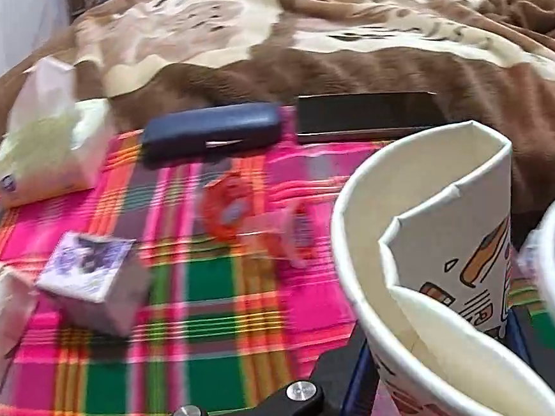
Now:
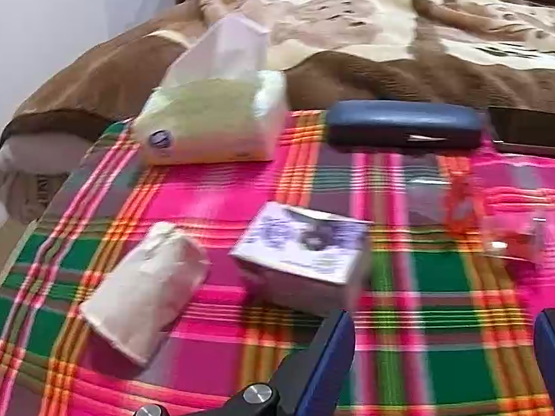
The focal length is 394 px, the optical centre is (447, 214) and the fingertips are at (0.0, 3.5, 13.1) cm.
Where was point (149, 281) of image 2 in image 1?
out of view
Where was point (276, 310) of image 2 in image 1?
[80, 330]
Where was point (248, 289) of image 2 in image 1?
[61, 313]
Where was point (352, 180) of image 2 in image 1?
[154, 197]
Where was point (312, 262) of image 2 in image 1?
[85, 284]
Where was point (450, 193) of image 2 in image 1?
[211, 198]
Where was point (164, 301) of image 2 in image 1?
[1, 332]
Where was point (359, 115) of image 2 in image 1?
[169, 129]
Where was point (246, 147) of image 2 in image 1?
[70, 179]
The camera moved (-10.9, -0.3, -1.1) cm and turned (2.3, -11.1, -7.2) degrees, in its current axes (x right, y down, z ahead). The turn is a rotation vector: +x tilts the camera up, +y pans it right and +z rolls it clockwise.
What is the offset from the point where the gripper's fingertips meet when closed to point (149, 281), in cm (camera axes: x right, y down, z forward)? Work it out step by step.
Match in image 1: out of view, so can't triangulate
Depth by eye ≈ 17.4 cm
Right of the camera ≈ -16.9 cm
Down from the camera ≈ 3.8 cm
Offset = (right, down, depth) − fingertips = (-16.9, 3.8, 17.4) − (0.0, 3.5, 13.1) = (-16.9, 0.3, 4.3) cm
Between the fingers? no
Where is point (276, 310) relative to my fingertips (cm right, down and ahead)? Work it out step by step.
Match in image 1: (80, 330)
Lens distortion: too large to triangulate
Depth by eye ≈ 21.4 cm
Right of the camera ≈ -10.2 cm
Down from the camera ≈ 5.7 cm
Offset = (right, down, depth) − fingertips = (-10.2, 5.7, 21.4) − (0.0, 3.5, 13.1) = (-10.2, 2.2, 8.3) cm
Between the fingers? no
